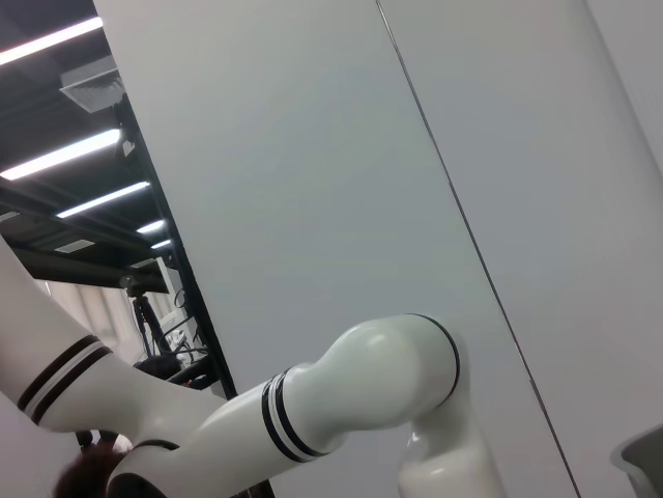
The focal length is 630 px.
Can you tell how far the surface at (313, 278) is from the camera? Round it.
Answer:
approximately 38 inches
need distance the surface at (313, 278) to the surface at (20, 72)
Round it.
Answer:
approximately 106 inches
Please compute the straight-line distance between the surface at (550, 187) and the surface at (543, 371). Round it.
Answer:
approximately 10 inches
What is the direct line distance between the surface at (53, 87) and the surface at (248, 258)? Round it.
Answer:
approximately 108 inches
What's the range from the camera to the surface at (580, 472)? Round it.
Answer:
approximately 35 inches
